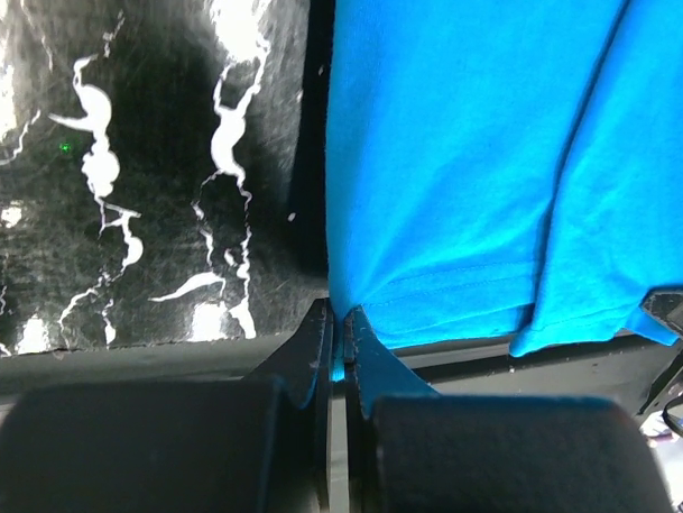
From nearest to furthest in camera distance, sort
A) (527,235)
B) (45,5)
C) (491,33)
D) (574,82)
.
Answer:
(45,5)
(491,33)
(574,82)
(527,235)

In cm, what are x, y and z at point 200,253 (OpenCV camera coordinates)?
(-4.5, -0.1, 13.9)

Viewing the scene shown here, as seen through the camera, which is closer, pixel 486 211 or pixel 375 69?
pixel 375 69

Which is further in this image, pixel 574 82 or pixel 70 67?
pixel 574 82

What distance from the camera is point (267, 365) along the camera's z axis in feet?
0.300

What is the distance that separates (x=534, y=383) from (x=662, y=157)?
16.0 cm

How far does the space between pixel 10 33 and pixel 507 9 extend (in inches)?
4.78

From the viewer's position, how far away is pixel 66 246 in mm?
122

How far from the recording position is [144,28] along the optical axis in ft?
0.335

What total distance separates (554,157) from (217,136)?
4.55 inches

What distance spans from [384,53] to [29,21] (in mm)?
80

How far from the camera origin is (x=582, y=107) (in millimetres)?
148

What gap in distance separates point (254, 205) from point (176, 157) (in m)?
0.027

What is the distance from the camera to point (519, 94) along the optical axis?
136mm

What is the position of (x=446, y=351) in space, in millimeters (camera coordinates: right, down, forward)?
(56, 51, 232)

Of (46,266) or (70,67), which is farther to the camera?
(46,266)

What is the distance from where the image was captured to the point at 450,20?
115 millimetres

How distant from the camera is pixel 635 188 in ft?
0.580

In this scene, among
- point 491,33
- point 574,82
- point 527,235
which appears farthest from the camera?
point 527,235

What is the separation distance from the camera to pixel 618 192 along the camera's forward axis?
175 mm

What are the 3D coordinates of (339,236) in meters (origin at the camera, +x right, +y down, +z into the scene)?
(-0.001, -0.006, 0.129)

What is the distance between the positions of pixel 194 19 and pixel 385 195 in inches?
2.66

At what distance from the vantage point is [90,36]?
0.099 meters
